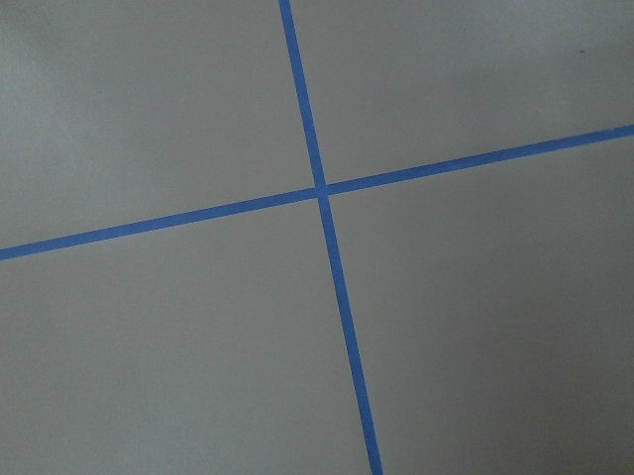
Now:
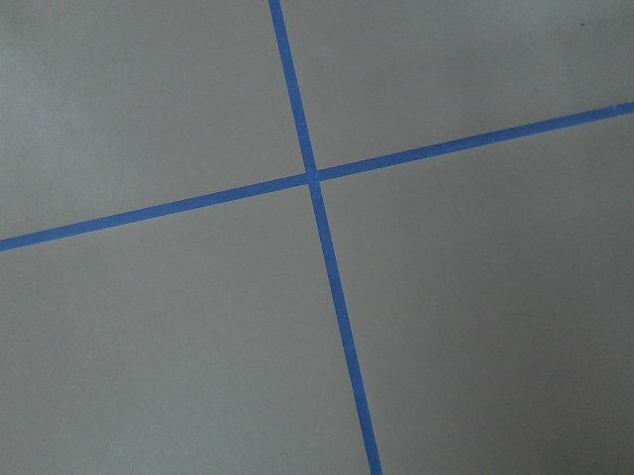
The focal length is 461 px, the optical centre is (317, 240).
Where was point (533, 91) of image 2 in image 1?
[534, 113]
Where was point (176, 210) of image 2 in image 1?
[189, 220]
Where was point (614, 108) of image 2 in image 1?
[612, 131]
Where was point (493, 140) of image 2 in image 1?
[496, 159]
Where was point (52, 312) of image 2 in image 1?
[65, 316]
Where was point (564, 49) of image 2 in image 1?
[564, 74]
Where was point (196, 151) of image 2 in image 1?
[210, 164]
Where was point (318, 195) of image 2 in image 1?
[327, 209]
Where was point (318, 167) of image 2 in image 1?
[327, 182]
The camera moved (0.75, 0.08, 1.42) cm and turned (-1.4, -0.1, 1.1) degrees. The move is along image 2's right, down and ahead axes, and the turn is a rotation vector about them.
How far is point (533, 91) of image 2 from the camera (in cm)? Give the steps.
In image 1: (534, 113)
Lens distortion: small
Without the rotation = (534, 113) rotated by (1.4, 0.1, -1.1) degrees = (534, 96)
Shift in y = 96 - 91 = 5 px, too small to triangulate
Depth by eye: about 39.8 cm
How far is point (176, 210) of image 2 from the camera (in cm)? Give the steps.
In image 1: (189, 220)
Lens distortion: small
Without the rotation = (189, 220) rotated by (1.4, 0.1, -1.1) degrees = (189, 211)
Shift in x = 189 - 176 = 13 px
Pixels from centre = 189 - 317 = -128 px
Depth = (focal length * move right - pixels from centre * move ahead) / shift = (461 * 0.75 - (-128) * 1.42) / 13 = (345.75 - (-181.76)) / 13 = 527.51 / 13 = 40.6 cm
